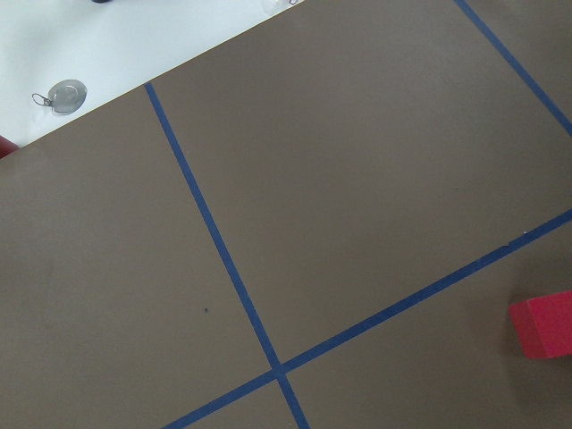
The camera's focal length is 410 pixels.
Depth reading at pixel column 169, row 278?
[1] 0.468 metres
[2] 0.919 metres
[3] 0.238 metres
=> 1
Tell me the distance from the viewpoint to pixel column 425, row 256.
[1] 0.126 metres
[2] 0.234 metres
[3] 0.438 metres
=> 3
In terms of distance to the camera, which is greater: pixel column 205, row 172 or pixel column 534, row 315?
[1] pixel column 205, row 172
[2] pixel column 534, row 315
=> 1
If you measured from the camera, would pixel column 174, row 211 or pixel column 202, row 409 be closer?
[1] pixel column 202, row 409
[2] pixel column 174, row 211
=> 1
